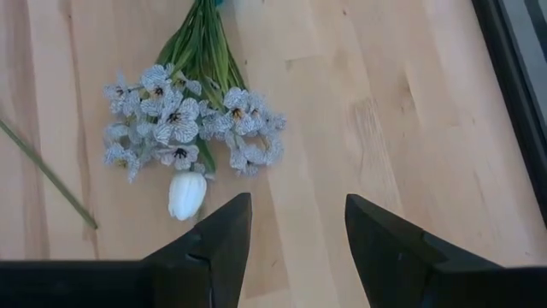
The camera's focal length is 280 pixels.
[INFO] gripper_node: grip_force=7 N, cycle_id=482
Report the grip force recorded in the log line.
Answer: 7 N
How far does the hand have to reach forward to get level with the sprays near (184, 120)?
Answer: 0.128 metres
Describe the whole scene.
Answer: A bunch of pale bluish-white flowers with green stems lies on a light wooden surface, with a white tulip-like bud just below it. A separate green stem reaches in from the left edge, and a dark-edged object runs along the upper right. Two black gripper fingers come in from the bottom of the view.
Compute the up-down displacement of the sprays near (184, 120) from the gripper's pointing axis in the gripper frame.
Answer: up by 0.003 metres
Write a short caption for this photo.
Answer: A robot gripper hovers over a wooden surface where flowers have been laid out.
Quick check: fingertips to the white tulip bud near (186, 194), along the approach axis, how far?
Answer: 0.128 metres
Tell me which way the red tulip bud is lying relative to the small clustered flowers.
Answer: The tulip bud is white, not red, and it lies just below the clustered flowers in the image.
